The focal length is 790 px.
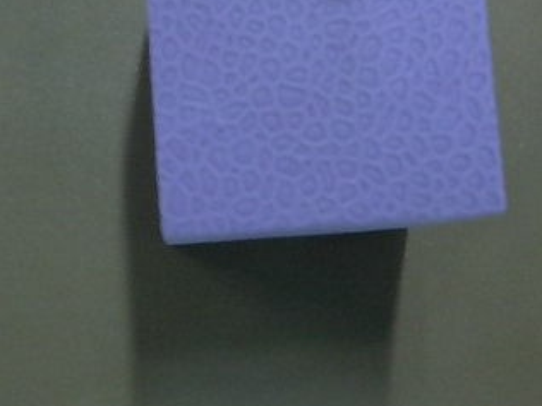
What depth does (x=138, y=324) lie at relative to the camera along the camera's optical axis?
0.630 ft

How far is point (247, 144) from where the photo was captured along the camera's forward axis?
0.138 meters

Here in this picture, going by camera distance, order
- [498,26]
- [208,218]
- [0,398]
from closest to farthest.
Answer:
1. [208,218]
2. [0,398]
3. [498,26]

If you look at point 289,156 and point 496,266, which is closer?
point 289,156

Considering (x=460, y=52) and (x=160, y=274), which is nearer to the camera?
(x=460, y=52)

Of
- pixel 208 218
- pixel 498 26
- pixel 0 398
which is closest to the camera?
pixel 208 218

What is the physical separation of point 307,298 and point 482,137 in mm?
71

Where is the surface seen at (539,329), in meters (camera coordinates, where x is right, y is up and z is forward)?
(0.066, -0.031, 0.205)

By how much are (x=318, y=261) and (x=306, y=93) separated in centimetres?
6.8

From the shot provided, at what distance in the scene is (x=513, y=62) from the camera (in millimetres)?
208

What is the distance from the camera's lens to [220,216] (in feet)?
0.447

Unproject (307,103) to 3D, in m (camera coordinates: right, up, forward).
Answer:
(0.006, 0.017, 0.139)

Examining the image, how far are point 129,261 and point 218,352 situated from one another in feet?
0.102

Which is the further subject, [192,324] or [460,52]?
[192,324]

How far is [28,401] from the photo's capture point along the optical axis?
0.616 ft

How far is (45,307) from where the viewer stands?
0.189 meters

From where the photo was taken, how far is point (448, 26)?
0.144 metres

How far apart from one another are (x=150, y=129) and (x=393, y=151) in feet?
0.244

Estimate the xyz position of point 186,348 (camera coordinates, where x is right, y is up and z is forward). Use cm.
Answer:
(-2.1, -3.6, 19.3)

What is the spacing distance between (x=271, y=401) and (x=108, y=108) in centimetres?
8.2

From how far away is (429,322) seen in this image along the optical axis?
0.202m

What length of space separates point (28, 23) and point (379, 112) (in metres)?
0.098

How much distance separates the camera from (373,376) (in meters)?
0.199
